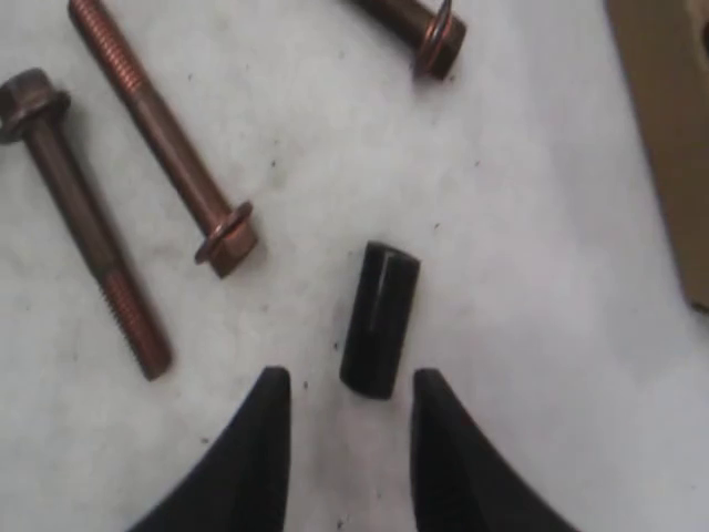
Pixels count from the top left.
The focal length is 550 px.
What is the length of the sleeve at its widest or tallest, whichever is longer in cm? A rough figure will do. 4
